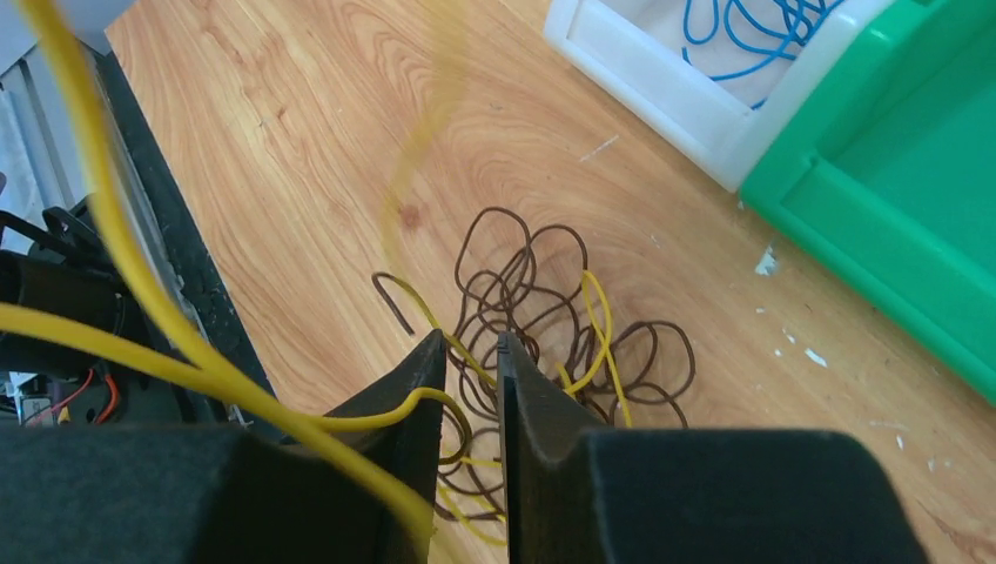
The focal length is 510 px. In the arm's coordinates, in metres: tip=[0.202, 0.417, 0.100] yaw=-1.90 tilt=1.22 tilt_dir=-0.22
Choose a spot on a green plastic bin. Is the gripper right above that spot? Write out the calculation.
Green plastic bin: pixel (845, 196)
Going straight down, the gripper lands at: (537, 383)
Gap right in the image ≈ 0.118 m
Gap up in the image ≈ 0.051 m
Image right, in the arm's axes = (cos(yaw), sin(yaw)) = (cos(-1.90), sin(-1.90)) = (-0.323, -0.946)
Image up, in the arm's axes = (-sin(yaw), cos(yaw)) = (0.946, -0.323)
Move = gap right · image right + gap up · image up = 0.118 · (-0.323, -0.946) + 0.051 · (0.946, -0.323) = (0.010, -0.128) m
Goal = tip + move = (0.202, 0.417) + (0.010, -0.128) = (0.212, 0.289) m
Distance to move = √(0.010² + (-0.128)²) = 0.128 m
Lined up (within 0.02 m)? 0.128 ≥ 0.02, so no
